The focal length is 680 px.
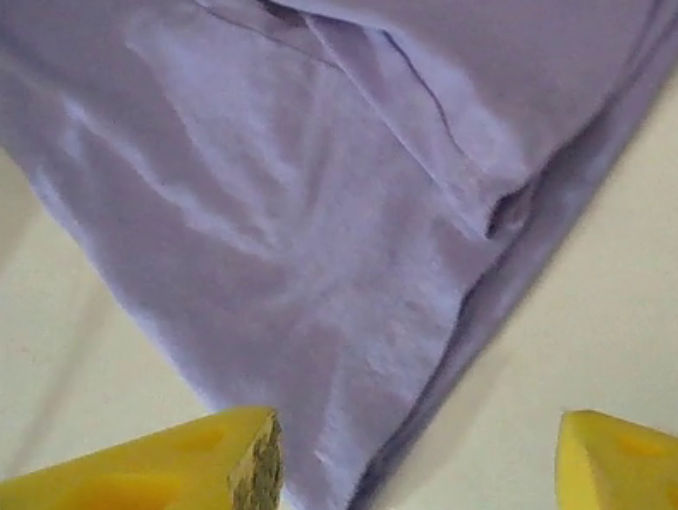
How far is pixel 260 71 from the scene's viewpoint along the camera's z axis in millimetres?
264

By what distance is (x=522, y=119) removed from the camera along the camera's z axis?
7.19 inches

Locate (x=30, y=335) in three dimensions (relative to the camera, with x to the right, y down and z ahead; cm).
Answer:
(-14.2, 3.7, 33.1)

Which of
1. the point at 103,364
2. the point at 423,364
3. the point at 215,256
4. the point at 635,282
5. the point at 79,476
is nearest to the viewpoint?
the point at 79,476

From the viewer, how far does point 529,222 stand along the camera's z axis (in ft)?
0.64

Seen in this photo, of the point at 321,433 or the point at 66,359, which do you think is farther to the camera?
the point at 66,359

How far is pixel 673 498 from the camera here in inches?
2.73

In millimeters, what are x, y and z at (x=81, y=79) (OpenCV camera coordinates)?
(-122, -84, 329)

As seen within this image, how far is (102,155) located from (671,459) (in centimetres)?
28.7

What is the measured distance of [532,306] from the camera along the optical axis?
7.68 inches

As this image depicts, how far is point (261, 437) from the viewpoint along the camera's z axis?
89 mm

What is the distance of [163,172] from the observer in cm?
28.8

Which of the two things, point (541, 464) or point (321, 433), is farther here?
point (321, 433)

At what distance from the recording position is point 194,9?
28.8 centimetres

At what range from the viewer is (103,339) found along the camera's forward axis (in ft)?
0.99

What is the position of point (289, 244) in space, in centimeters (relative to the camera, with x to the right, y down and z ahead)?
(-1.7, -0.4, 24.7)

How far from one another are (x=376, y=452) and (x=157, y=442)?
0.454 feet

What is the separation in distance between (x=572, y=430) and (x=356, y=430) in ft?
0.46

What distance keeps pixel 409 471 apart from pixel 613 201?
10.3 cm

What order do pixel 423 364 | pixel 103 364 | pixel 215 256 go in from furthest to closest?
pixel 103 364
pixel 215 256
pixel 423 364

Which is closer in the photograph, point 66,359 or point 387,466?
point 387,466

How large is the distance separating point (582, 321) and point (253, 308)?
119 millimetres

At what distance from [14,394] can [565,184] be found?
0.889 feet
